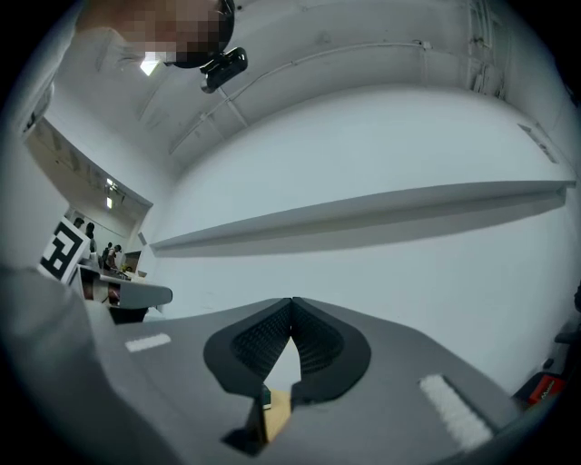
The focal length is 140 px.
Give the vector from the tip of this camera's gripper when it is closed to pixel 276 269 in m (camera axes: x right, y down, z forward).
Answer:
(-0.074, 0.150, 0.587)

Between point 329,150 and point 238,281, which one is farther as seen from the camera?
point 238,281

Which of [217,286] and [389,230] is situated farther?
[217,286]

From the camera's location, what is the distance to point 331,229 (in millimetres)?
663

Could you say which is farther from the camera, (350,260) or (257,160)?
(257,160)

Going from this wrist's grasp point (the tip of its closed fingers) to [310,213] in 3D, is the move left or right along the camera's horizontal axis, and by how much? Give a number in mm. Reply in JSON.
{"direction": "right", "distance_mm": 91}

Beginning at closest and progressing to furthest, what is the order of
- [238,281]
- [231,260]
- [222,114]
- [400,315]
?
[400,315] → [238,281] → [231,260] → [222,114]

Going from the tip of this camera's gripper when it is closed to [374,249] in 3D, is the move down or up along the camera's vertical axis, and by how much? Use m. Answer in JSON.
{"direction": "down", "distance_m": 0.029}

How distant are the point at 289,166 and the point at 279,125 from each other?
2.461ft

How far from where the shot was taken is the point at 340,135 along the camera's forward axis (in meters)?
0.707

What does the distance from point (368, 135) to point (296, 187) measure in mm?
517

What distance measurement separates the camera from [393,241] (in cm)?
51.5

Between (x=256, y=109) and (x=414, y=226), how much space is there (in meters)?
2.038

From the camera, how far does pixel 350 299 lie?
0.494 meters

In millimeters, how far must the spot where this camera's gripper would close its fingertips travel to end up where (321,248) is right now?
558

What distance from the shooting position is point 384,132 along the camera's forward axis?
58.7cm

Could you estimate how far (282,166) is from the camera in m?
0.784

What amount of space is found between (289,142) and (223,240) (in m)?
0.876

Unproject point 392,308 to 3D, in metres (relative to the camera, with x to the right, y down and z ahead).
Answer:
(0.382, 0.297, 0.411)

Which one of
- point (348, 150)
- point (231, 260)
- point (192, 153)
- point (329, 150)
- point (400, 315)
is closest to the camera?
point (400, 315)

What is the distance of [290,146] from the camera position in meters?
0.862

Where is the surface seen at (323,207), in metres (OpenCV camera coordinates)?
(0.137, -0.099, 0.582)

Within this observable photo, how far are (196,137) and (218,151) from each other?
0.635m

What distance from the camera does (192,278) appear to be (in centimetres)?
96.7

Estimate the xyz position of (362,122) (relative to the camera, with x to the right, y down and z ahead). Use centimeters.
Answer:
(45.8, -70.2, 69.5)

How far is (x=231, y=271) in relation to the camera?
32.00 inches

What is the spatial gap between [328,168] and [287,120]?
37.40 inches
